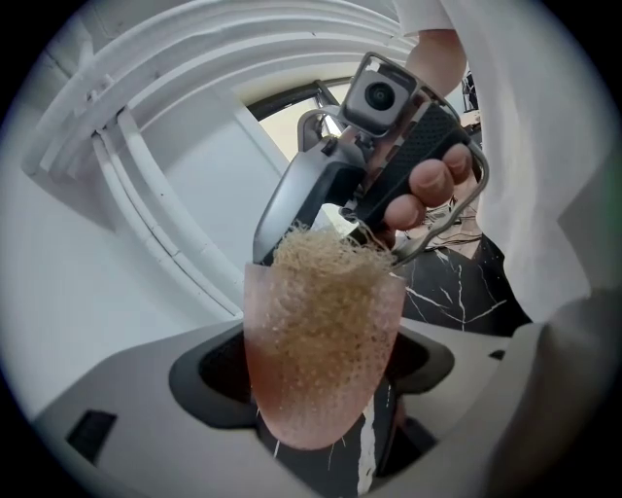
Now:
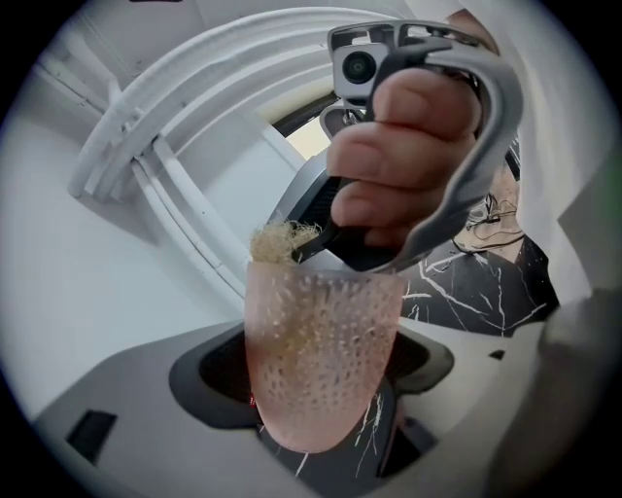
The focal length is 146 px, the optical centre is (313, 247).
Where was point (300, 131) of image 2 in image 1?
[274, 117]
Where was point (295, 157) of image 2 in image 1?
[268, 144]
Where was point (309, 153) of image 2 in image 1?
[284, 143]
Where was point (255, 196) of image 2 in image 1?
[219, 181]
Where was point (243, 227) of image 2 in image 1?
[205, 213]
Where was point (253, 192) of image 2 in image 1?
[218, 175]
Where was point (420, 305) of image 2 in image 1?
hidden
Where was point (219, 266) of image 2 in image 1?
[177, 255]
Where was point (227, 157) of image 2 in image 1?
[195, 136]
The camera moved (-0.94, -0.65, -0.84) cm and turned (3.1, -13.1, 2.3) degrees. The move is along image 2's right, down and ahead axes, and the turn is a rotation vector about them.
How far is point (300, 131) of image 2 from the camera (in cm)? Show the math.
Match in image 1: (274, 117)
Lens distortion: too large to triangulate
Depth by eye ≈ 115.0 cm
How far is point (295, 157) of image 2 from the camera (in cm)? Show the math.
Match in image 1: (268, 144)
Lens distortion: too large to triangulate
Depth by eye ≈ 85.8 cm
